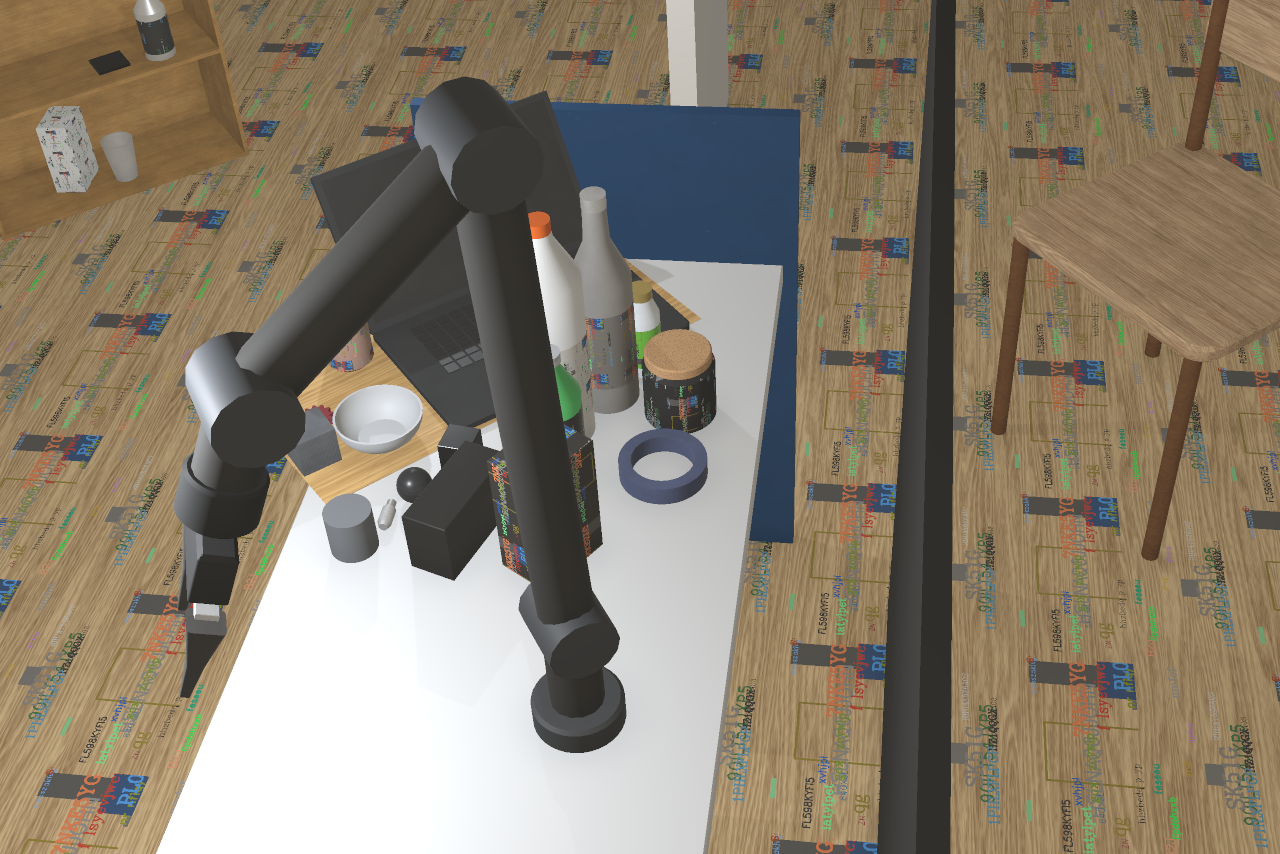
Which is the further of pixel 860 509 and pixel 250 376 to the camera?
pixel 860 509

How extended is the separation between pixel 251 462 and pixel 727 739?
1418 mm

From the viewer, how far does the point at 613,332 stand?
198.1 cm

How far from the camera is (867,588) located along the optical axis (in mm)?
2759

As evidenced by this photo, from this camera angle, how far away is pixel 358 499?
6.204ft

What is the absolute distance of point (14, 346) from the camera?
3364 millimetres

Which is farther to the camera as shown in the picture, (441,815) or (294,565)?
(294,565)

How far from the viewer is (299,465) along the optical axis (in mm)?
2003

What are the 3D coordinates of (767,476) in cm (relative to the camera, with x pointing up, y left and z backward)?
(-8.2, -21.1, -274.7)

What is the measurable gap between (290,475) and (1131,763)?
5.041 ft

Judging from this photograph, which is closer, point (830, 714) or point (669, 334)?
point (669, 334)

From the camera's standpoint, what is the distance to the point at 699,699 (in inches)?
67.88

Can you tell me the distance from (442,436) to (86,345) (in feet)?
5.363

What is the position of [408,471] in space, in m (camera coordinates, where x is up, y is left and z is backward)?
(-0.052, 0.270, -1.943)

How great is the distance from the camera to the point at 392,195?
123.1 centimetres

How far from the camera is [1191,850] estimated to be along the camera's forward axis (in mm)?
2359

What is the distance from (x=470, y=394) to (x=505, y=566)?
29.4cm

